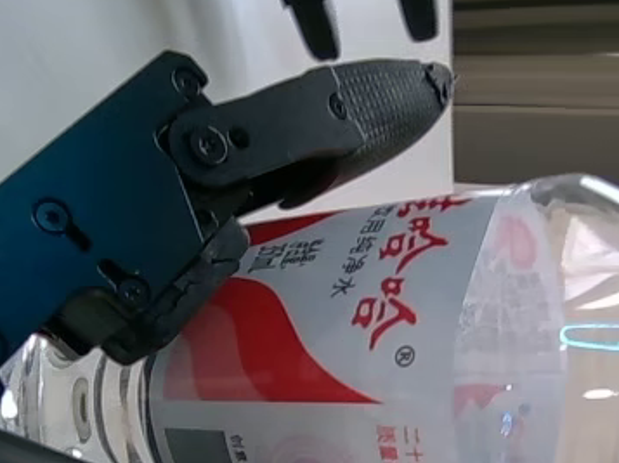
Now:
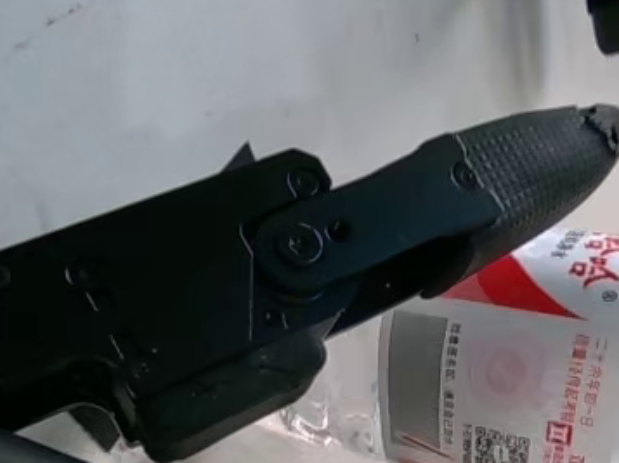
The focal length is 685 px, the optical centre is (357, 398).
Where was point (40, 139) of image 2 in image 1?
out of view
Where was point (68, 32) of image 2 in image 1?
out of view
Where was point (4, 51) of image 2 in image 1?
out of view
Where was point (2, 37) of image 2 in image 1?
out of view
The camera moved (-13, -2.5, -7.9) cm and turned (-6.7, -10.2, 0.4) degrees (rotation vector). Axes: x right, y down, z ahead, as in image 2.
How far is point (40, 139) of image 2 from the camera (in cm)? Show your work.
Same point in image 1: out of view, so can't triangulate
Depth by eye ≈ 13.1 cm
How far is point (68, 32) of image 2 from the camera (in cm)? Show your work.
Same point in image 1: out of view, so can't triangulate
Depth by eye ≈ 13.2 cm
